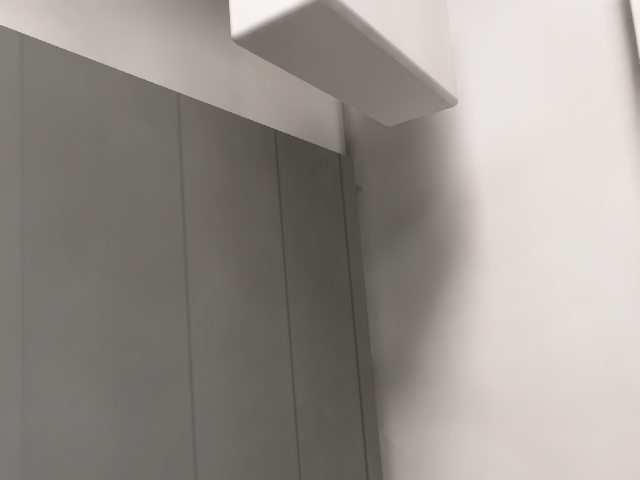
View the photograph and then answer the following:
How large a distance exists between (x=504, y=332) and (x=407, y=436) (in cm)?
28.4

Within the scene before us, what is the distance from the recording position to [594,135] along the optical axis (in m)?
0.837

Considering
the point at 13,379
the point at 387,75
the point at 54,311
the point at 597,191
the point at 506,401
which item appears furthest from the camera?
the point at 506,401

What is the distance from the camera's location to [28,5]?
0.562 metres

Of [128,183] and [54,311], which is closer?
[54,311]

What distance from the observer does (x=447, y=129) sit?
98.1 centimetres

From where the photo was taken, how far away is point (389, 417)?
1012mm

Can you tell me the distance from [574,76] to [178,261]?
0.722m

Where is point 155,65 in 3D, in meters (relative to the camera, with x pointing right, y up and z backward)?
(-0.227, 0.240, -0.700)

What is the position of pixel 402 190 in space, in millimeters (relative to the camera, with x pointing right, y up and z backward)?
(167, 100, -1027)

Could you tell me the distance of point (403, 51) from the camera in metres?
0.573

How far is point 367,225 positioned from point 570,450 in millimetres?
541

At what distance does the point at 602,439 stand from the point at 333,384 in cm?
43.6

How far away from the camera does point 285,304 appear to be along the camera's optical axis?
2.356ft

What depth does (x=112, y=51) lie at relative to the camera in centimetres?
64.5

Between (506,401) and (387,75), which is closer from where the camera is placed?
(387,75)

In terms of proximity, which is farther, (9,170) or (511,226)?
(511,226)

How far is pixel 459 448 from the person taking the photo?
36.62 inches

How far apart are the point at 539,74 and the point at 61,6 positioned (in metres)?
0.750

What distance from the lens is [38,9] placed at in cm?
57.1

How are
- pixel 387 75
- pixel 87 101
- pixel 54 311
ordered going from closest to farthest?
pixel 54 311, pixel 87 101, pixel 387 75

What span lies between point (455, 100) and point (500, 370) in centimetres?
48.2

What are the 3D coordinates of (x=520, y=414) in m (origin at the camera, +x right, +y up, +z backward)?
(0.345, -0.301, -0.875)
